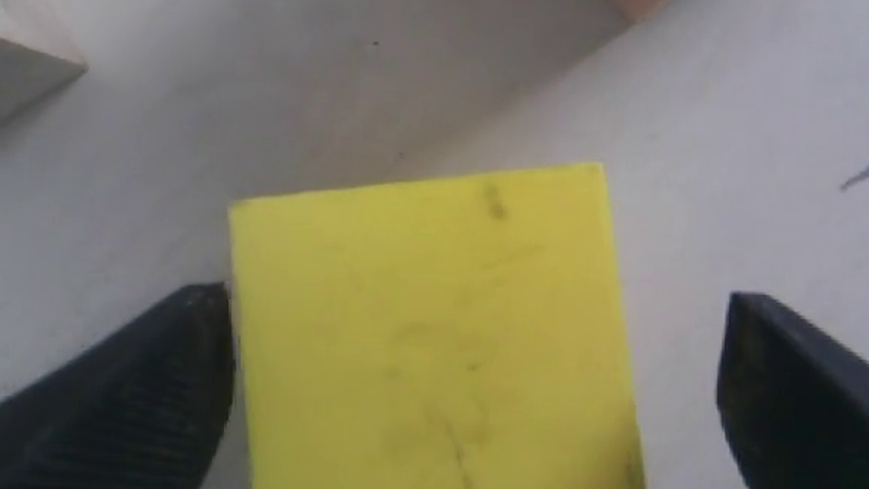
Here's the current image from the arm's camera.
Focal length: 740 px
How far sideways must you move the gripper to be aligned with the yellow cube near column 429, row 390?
0.009 m left.
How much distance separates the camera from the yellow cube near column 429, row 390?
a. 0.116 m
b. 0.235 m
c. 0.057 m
a
